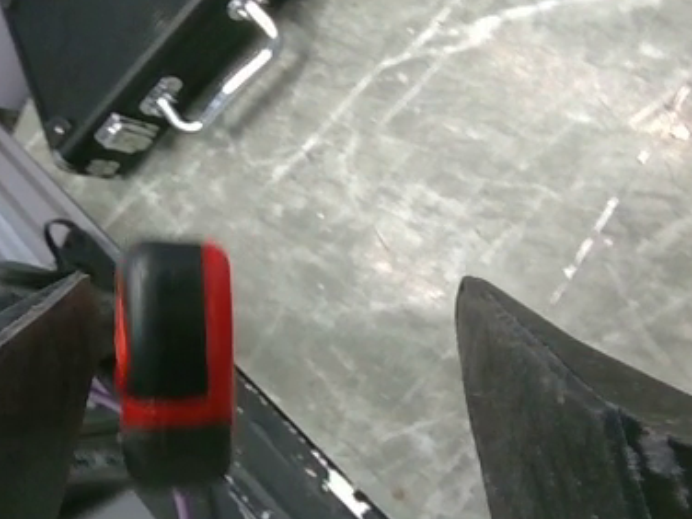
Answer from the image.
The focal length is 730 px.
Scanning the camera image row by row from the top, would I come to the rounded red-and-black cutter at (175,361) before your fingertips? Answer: No.
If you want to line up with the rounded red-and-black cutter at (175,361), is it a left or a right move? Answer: The rounded red-and-black cutter at (175,361) is positioned to the gripper's left.
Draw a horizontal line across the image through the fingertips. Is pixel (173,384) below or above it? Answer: Pixel (173,384) appears below the fingertips in the image.
